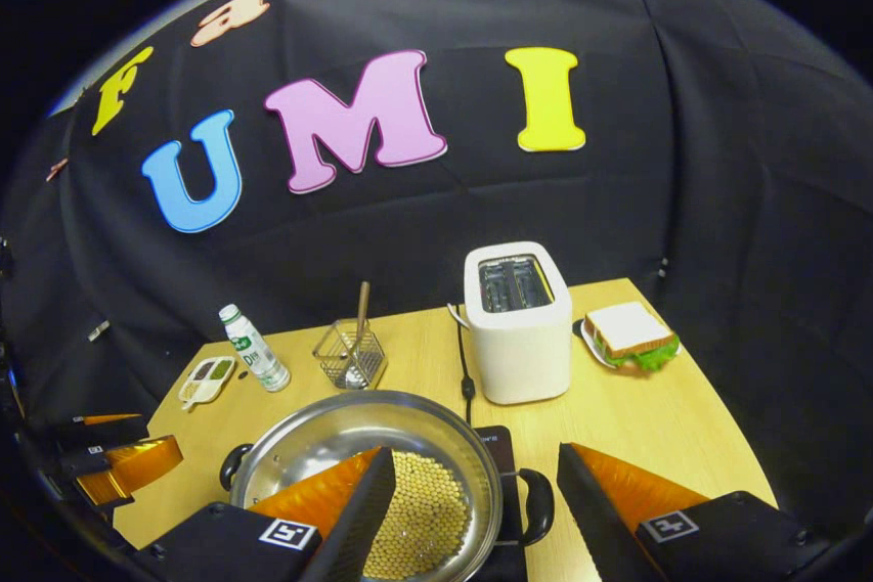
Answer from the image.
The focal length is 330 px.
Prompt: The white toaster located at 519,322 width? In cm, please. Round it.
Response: Around 12 centimeters across.

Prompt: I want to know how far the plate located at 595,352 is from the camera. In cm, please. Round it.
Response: 49 centimeters or so.

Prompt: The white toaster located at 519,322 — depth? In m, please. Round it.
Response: 0.36 meters, roughly.

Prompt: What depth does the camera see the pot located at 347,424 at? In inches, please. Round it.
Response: It's roughly 13 inches from the lens.

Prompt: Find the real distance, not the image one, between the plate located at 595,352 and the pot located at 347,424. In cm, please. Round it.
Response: I'd say 38 centimeters.

